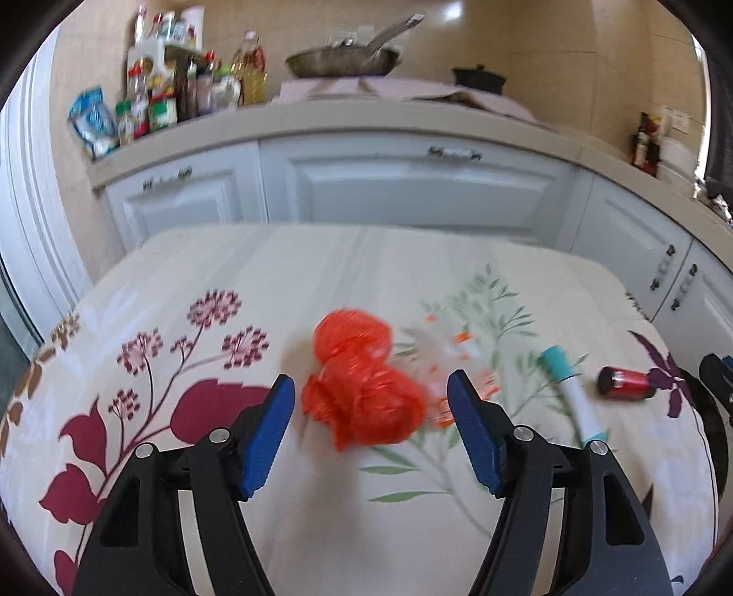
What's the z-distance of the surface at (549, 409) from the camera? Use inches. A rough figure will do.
Approximately 6 inches.
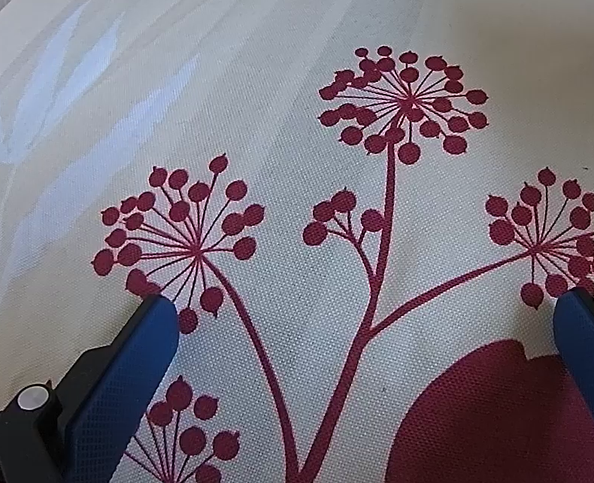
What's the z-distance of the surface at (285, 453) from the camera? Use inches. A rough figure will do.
Approximately 4 inches.
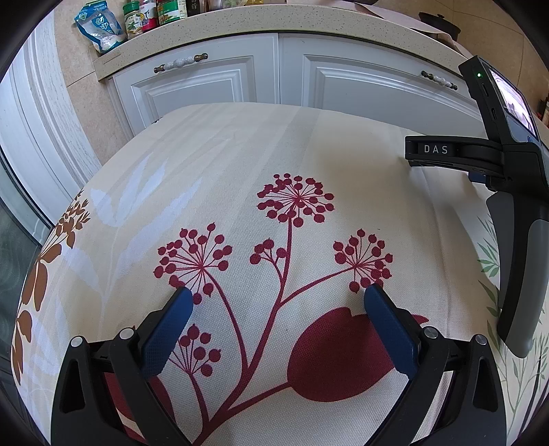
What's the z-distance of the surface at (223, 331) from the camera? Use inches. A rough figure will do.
Approximately 4 inches.
